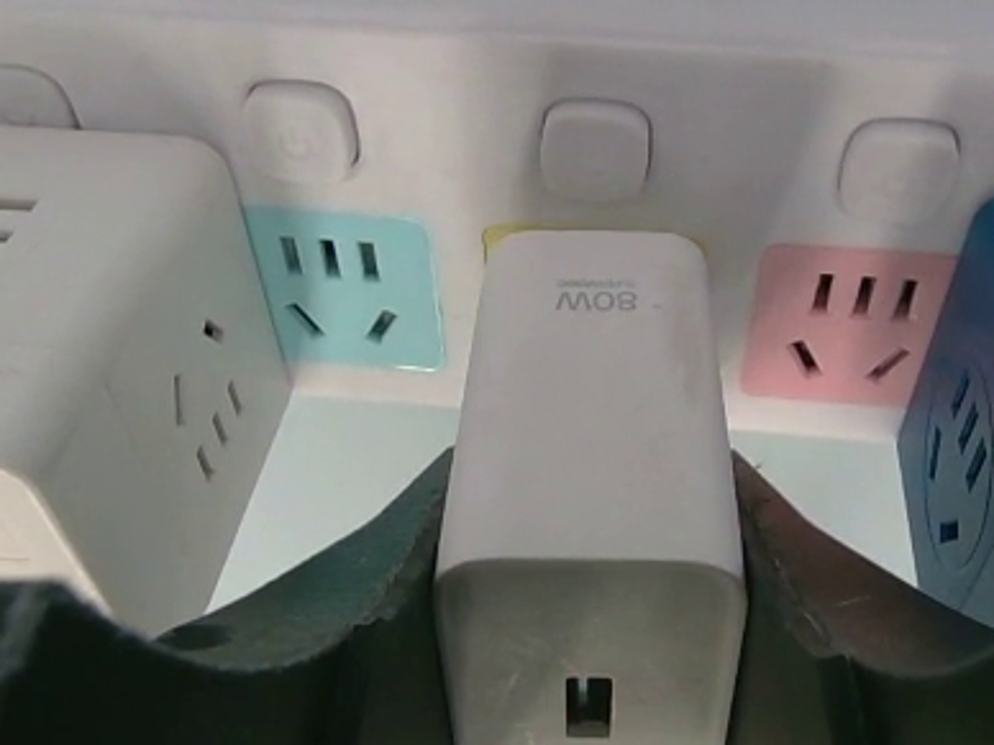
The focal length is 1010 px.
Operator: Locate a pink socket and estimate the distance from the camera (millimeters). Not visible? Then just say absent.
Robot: (851,318), 147 mm
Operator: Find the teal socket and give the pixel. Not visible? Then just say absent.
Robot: (347,290)
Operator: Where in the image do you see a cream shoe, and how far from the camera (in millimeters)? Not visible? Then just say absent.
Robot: absent
